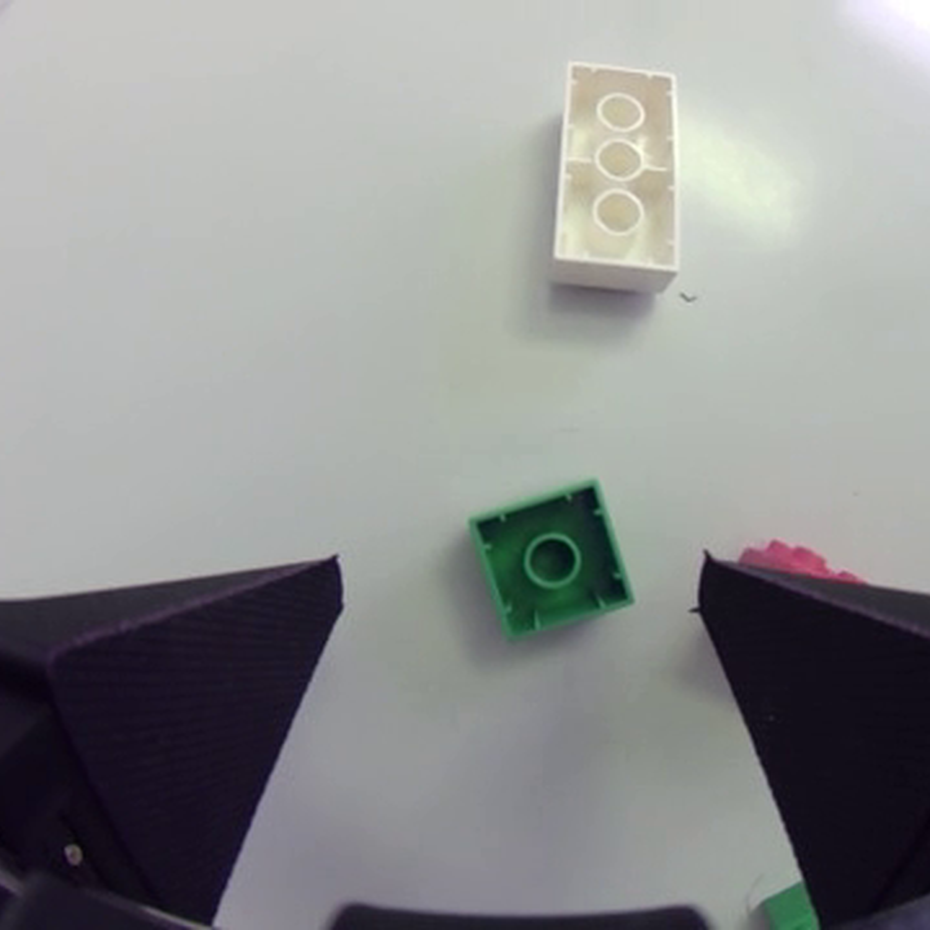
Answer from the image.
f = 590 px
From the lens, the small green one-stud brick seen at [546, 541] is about 13.5 cm away.
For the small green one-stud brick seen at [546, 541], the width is 3.1 cm.
